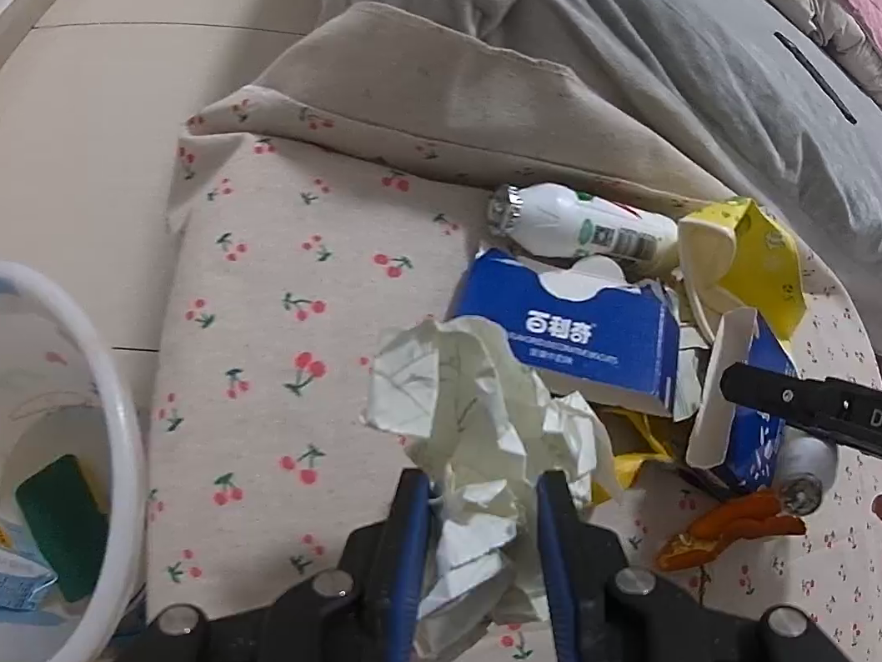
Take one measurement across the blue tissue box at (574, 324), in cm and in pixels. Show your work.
Actual size ≈ 9.8 cm
Edges: (457, 301), (678, 345)
Apparent size = √((678 - 457)² + (345 - 301)²) = 225 px
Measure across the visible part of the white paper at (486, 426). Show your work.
Actual size ≈ 7.8 cm
Edges: (462, 316), (529, 619)
Apparent size = √((529 - 462)² + (619 - 316)²) = 310 px
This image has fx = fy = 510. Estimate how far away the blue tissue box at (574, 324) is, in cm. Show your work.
Depth = focal length × actual size / apparent size = 510 × 9.8 / 225 = 22.2 cm
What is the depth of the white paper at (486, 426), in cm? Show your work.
Depth = focal length × actual size / apparent size = 510 × 7.8 / 310 = 12.8 cm
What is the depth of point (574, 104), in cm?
21.7
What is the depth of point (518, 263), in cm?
23.0
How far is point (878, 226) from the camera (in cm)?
39.4
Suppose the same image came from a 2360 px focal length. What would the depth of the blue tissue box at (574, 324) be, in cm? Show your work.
Depth = focal length × actual size / apparent size = 2360 × 9.8 / 225 = 102.8 cm
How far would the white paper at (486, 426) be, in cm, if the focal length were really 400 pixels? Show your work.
Depth = focal length × actual size / apparent size = 400 × 7.8 / 310 = 10.1 cm
